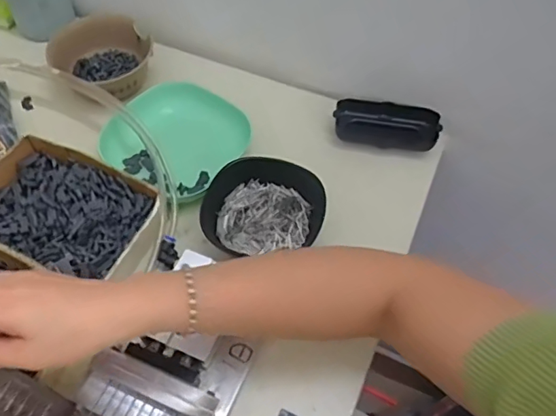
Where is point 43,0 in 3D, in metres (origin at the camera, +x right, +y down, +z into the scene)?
(-0.278, -0.246, 0.604)

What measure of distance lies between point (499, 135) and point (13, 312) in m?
0.404

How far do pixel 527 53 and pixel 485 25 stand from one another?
48 millimetres

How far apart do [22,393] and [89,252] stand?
130mm

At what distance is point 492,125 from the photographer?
459 millimetres

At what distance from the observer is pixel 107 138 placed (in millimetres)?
538

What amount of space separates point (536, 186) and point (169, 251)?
33.5cm

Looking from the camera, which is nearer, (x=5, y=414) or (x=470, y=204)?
(x=5, y=414)

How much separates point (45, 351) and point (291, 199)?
0.840ft

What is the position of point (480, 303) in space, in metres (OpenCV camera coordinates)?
(0.127, 0.060, 0.331)

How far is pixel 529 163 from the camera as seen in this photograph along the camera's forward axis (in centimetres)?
45.6

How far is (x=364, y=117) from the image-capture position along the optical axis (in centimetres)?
56.9

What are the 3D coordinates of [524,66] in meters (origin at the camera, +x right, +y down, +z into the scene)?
(0.162, -0.093, 0.349)

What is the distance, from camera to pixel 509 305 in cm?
32.6

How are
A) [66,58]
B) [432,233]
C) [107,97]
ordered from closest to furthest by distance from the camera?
[107,97], [66,58], [432,233]

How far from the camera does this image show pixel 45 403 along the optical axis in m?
0.371

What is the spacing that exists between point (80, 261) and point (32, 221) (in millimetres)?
71

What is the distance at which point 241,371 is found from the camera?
0.419 meters

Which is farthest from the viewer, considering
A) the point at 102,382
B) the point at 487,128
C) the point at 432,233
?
the point at 432,233

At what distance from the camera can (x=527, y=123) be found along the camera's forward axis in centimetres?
40.9

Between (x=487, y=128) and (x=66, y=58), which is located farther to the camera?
(x=66, y=58)

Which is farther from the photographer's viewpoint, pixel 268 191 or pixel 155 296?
pixel 268 191

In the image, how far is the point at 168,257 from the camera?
0.455m
